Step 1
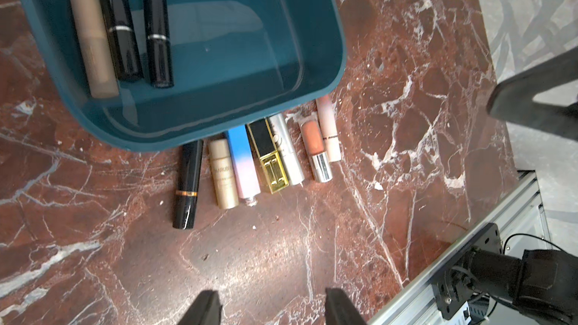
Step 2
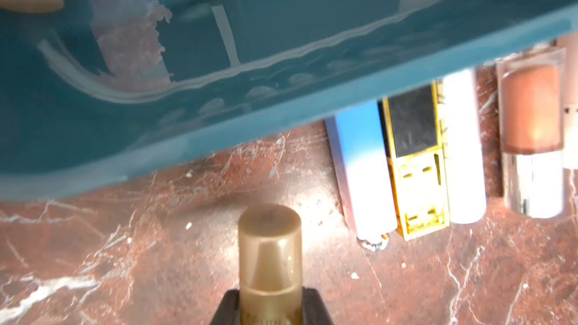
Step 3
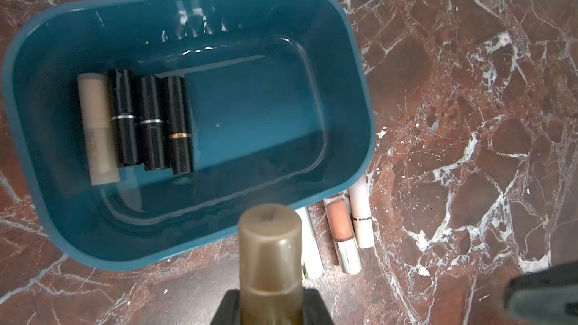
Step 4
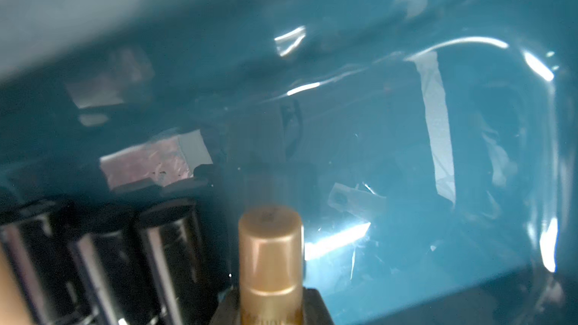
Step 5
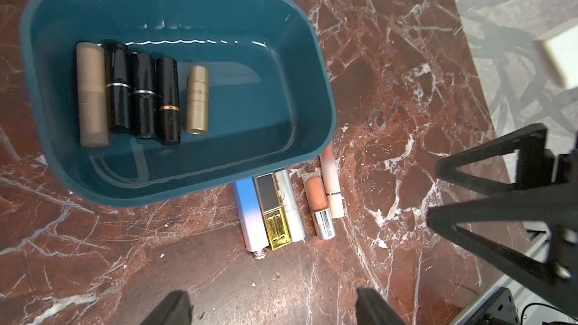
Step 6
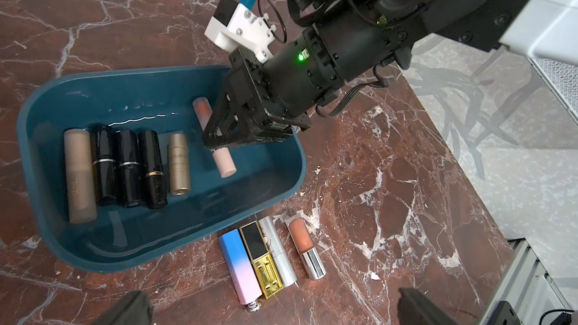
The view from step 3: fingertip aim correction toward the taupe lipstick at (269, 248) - left 1 millimeter; up 36 millimeters
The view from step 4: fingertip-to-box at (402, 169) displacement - right 48 millimeters; up 43 millimeters; forward 19 millimeters
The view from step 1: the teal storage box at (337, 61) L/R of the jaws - right
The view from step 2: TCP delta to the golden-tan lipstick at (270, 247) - left 0 millimeters; up 35 millimeters; back 9 millimeters
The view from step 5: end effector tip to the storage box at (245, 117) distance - 224 millimeters
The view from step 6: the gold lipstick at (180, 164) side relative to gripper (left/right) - left
